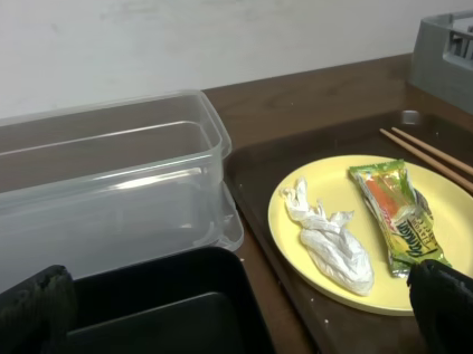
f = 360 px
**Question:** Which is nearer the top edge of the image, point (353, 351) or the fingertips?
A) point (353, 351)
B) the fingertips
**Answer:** B

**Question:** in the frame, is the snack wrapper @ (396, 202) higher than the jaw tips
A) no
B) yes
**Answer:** B

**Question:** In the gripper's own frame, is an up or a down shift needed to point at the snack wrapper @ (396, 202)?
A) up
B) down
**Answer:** B

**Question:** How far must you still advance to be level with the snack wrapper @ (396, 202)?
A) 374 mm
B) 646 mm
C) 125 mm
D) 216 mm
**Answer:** D

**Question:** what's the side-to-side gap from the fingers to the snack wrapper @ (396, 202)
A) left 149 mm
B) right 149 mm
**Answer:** B

